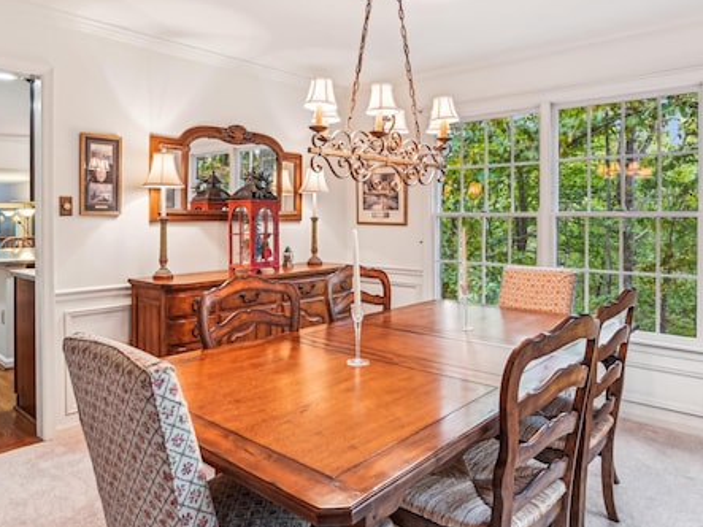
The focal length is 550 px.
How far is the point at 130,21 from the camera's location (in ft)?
10.9

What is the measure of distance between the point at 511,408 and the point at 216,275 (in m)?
2.74

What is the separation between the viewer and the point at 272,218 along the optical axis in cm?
411

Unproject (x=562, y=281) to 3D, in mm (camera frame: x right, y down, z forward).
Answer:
(1194, 100, 3129)

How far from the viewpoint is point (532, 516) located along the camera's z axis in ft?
5.23

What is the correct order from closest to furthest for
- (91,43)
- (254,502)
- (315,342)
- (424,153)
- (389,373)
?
(254,502) < (389,373) < (315,342) < (424,153) < (91,43)

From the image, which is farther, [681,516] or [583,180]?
[583,180]

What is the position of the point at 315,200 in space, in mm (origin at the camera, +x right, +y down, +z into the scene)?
(-305, -527, 4570)

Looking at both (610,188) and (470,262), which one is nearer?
(610,188)

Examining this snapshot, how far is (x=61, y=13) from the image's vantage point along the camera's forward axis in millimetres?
3183

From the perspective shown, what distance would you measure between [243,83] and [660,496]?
3738mm

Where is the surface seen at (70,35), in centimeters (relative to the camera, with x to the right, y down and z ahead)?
(-170, -138, 326)

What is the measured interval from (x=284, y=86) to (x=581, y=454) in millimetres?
3666

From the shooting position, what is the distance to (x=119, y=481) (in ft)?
4.29

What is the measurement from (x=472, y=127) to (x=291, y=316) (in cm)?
255

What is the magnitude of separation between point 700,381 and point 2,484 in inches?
154

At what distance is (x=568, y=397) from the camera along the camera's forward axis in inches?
97.0

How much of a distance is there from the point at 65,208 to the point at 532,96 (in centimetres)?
322

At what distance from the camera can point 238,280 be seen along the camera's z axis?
2341 millimetres

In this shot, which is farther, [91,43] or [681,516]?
[91,43]

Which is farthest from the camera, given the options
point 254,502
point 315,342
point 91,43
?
point 91,43

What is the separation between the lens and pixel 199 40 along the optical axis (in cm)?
368

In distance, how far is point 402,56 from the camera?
414 centimetres
